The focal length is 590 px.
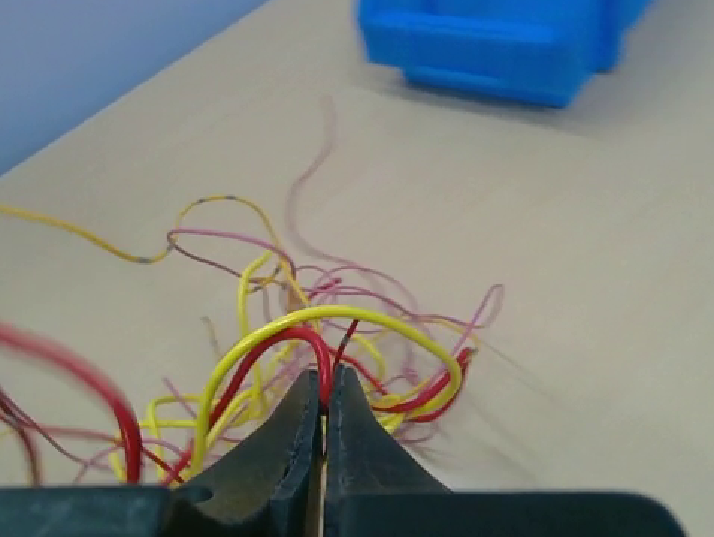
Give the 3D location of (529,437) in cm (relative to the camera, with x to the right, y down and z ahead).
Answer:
(6.9, 6.8, 23.3)

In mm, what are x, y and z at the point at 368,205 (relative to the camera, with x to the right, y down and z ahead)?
(6, -37, 355)

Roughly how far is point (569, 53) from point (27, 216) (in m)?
0.396

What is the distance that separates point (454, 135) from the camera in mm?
379

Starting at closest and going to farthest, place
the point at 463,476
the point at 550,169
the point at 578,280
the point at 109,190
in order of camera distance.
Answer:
the point at 463,476 → the point at 578,280 → the point at 550,169 → the point at 109,190

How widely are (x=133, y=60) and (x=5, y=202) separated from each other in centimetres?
20.2

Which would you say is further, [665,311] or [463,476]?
[665,311]

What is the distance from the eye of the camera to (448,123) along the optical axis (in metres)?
0.389

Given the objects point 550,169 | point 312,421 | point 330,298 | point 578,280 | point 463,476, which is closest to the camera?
point 312,421

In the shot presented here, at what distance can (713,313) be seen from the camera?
0.249 meters

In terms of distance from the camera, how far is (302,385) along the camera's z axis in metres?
0.130

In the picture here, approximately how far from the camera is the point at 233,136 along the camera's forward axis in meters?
0.451

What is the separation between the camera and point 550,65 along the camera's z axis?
1.080 feet

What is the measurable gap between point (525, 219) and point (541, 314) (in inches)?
2.52

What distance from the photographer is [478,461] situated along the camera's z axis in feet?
0.761

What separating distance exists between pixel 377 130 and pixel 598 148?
0.142 metres

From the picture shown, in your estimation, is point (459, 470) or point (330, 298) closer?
point (459, 470)

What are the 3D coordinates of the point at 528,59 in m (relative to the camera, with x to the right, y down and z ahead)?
(0.094, -0.115, 0.335)

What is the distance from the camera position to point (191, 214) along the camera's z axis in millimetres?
398

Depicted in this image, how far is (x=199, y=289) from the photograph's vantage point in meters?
0.345

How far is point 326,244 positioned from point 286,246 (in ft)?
0.084

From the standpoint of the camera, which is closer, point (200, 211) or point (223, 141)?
point (200, 211)

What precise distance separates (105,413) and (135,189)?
196mm
